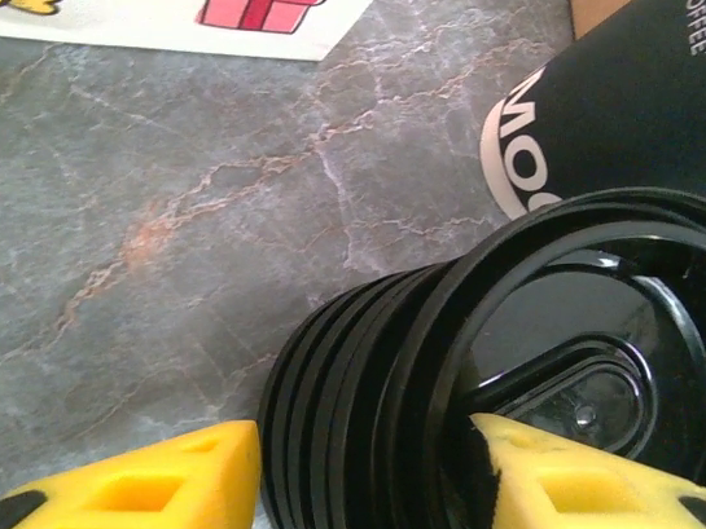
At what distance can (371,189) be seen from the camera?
175 mm

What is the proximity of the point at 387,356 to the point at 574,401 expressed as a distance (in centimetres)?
4.3

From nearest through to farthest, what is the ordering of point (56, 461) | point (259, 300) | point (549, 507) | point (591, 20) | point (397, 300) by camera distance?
point (549, 507)
point (397, 300)
point (56, 461)
point (259, 300)
point (591, 20)

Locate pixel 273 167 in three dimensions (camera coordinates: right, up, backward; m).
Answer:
(-0.025, 0.030, -0.159)

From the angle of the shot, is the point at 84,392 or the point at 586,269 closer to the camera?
the point at 586,269

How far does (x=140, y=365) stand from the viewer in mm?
134

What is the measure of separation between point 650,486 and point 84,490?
0.241ft

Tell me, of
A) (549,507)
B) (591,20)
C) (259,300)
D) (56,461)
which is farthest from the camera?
(591,20)

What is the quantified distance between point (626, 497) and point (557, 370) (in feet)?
0.13

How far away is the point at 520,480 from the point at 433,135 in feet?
0.48

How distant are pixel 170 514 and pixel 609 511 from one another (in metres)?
0.06

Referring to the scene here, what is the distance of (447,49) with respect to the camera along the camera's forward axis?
199mm

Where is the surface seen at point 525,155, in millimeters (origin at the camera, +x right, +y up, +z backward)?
(60, 38, -177)

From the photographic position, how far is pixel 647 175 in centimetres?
14.4

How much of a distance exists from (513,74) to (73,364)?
7.71 inches

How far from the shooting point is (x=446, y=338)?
83mm

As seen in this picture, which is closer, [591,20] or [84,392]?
[84,392]

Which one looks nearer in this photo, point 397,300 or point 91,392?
point 397,300

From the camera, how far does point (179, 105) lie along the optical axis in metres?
0.15

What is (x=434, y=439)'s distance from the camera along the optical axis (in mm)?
80

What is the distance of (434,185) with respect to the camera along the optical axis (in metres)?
0.19

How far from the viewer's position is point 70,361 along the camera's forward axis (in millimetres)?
127

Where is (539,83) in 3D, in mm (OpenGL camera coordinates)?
(64, 62, -174)
